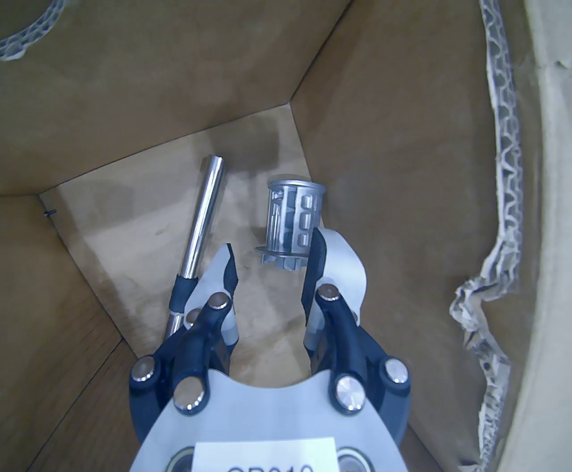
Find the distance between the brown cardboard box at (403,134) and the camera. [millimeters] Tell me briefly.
Looks like 88 mm.
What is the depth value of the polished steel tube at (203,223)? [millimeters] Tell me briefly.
178 mm or so.
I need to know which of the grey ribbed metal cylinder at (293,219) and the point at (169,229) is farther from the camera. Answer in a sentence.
The point at (169,229) sits farther back.
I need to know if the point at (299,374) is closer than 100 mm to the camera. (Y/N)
N
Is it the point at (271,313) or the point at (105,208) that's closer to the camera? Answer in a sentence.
That would be the point at (105,208).
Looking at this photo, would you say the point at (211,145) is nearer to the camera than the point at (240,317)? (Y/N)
Y
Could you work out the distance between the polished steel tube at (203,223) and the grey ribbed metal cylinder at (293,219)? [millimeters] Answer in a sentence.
I'd say 75 mm.
